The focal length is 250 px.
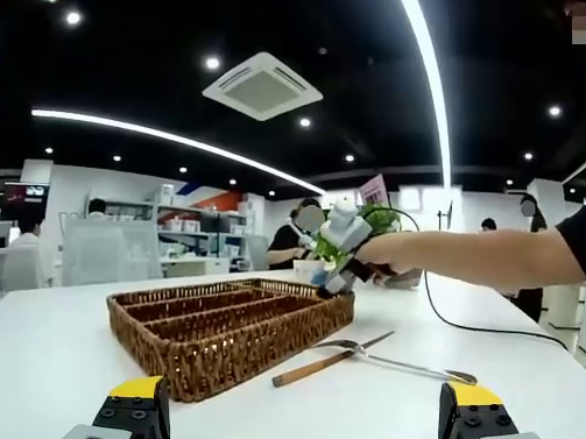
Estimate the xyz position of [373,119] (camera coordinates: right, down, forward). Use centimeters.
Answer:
(105.1, -139.8, 304.1)

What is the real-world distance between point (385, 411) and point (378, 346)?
0.146 metres

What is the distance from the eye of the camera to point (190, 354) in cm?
14.7

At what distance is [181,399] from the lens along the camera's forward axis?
0.440 feet

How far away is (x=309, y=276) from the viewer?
0.933 meters

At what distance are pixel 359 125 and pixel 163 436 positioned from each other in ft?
11.855

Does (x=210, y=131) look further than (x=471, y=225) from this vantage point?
No

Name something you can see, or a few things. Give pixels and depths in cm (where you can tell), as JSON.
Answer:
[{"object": "white worktop", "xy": [61, 346]}, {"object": "metal fork", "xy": [410, 367], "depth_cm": 19.2}, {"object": "wooden-handled utensil", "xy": [333, 360], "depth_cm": 21.6}, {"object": "woven wicker tray", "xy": [226, 333]}]

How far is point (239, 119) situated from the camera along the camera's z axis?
3.131 meters

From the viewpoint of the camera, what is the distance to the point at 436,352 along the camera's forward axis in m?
0.227

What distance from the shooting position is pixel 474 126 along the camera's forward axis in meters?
2.532

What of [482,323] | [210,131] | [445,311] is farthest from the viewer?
[210,131]

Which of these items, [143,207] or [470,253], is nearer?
[470,253]

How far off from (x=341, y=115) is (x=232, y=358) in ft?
10.841

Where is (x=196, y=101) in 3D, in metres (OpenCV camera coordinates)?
(-1.167, -1.477, 2.608)

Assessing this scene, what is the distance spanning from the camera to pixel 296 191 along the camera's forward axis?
223.66 inches

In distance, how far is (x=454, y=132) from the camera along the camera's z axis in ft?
9.224

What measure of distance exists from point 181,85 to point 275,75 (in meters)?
1.078
